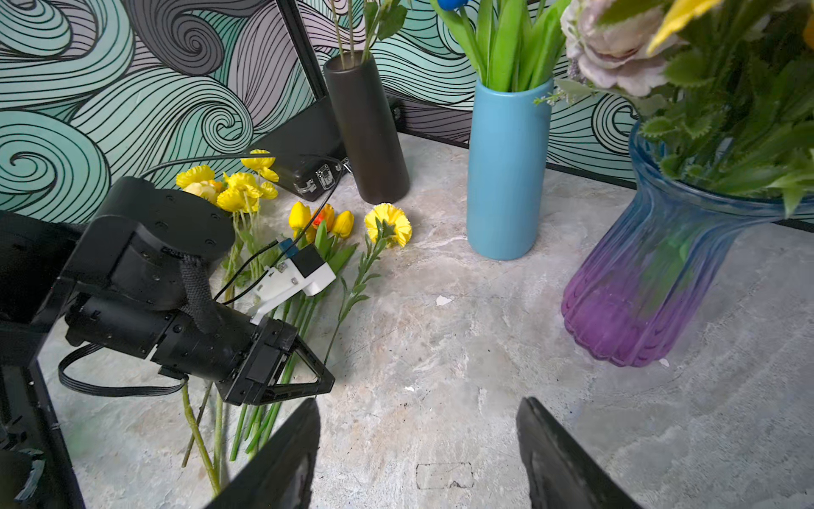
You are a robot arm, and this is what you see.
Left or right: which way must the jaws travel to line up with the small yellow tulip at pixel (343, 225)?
Left.

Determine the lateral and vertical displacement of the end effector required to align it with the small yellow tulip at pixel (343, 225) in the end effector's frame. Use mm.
121 mm to the left, 88 mm down.

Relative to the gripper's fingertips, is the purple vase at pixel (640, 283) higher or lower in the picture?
Higher.

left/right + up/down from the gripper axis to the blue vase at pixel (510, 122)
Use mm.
89 mm to the right, 69 mm up.

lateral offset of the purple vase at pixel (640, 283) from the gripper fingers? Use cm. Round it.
18 cm to the right.

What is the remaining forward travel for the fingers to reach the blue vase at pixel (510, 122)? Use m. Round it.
0.24 m.

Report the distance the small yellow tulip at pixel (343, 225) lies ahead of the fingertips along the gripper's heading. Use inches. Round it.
15 in.

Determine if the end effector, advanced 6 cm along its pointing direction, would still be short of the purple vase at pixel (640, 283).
Yes.

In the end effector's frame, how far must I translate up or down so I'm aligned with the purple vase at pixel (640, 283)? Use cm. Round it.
4 cm down.

